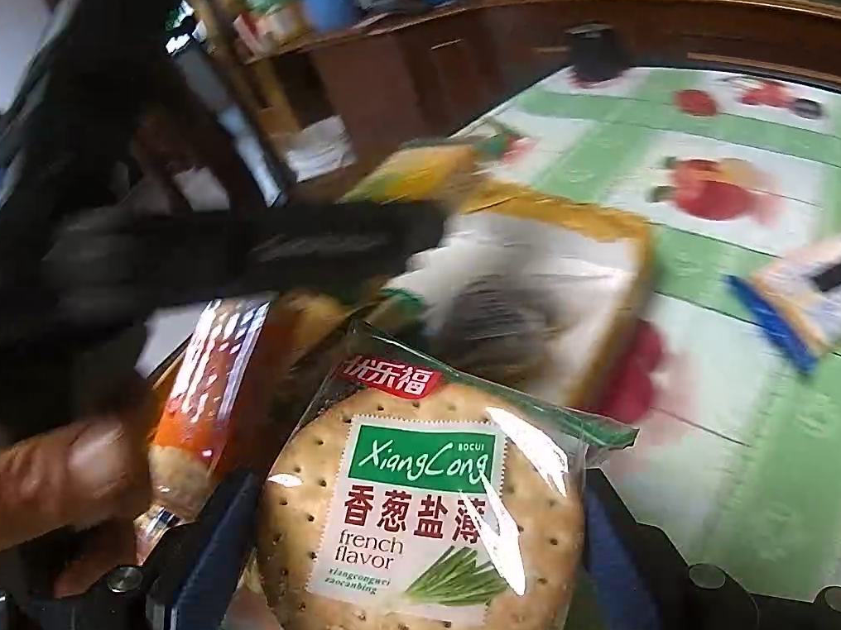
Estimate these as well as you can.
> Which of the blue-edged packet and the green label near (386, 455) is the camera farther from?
blue-edged packet
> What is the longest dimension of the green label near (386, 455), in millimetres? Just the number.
31
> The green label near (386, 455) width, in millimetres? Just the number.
13
